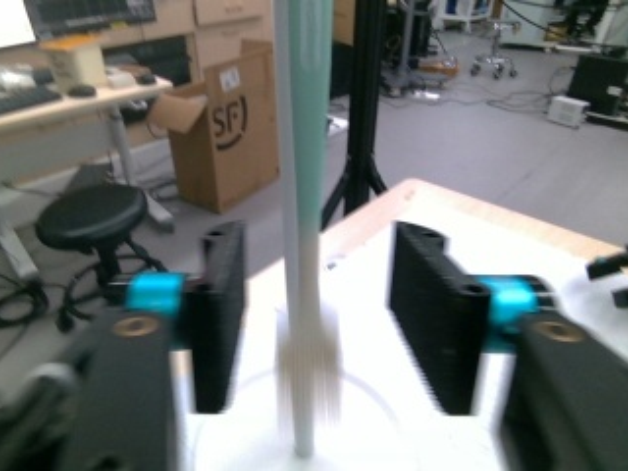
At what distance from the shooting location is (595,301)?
611mm

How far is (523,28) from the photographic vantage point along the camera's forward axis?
485.8cm

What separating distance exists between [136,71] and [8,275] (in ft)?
3.078

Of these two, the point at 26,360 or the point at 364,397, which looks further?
the point at 26,360

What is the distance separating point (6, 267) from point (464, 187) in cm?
213.8

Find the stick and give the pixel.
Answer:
(305, 197)

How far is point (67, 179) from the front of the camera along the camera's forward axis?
2.277 metres

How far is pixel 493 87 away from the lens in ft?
12.505

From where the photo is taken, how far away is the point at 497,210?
2.669ft

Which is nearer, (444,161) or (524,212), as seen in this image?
(524,212)

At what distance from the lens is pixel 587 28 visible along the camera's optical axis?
4.628 meters

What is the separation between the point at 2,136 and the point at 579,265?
1.919 metres

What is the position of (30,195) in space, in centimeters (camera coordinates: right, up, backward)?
(-150.2, 21.3, -213.1)

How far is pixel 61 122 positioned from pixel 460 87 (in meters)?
3.211

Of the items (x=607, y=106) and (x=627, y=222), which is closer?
(x=627, y=222)

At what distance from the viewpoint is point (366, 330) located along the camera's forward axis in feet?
1.813

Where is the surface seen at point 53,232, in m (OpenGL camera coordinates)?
(-0.694, 0.008, -1.079)

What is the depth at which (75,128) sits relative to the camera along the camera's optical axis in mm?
1745
